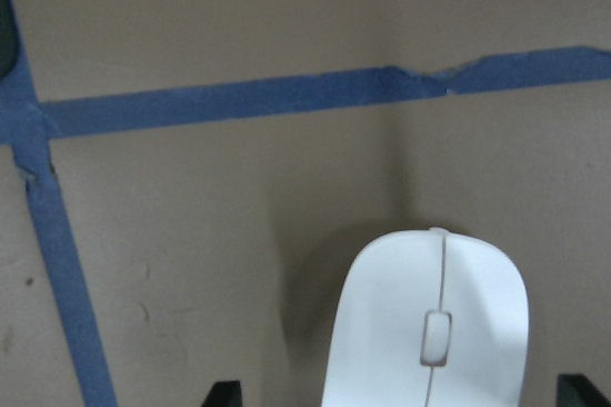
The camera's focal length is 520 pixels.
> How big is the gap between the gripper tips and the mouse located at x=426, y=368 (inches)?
0.6 inches
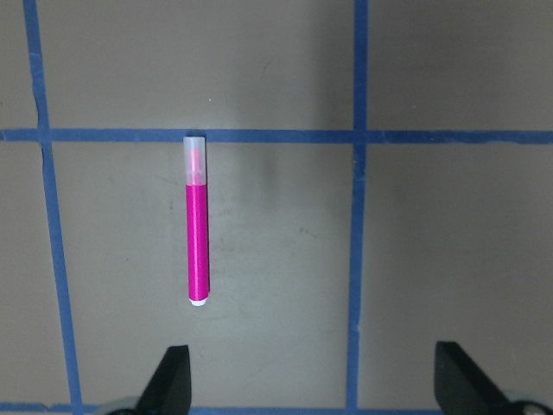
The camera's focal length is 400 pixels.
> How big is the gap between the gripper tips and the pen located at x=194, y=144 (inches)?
7.4 inches
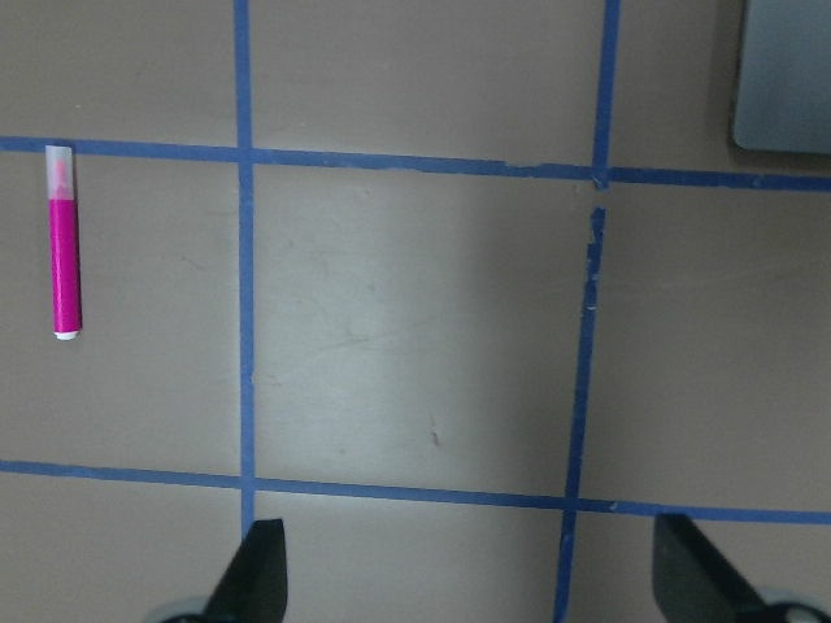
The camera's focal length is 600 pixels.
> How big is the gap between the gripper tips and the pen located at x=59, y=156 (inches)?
15.3 inches
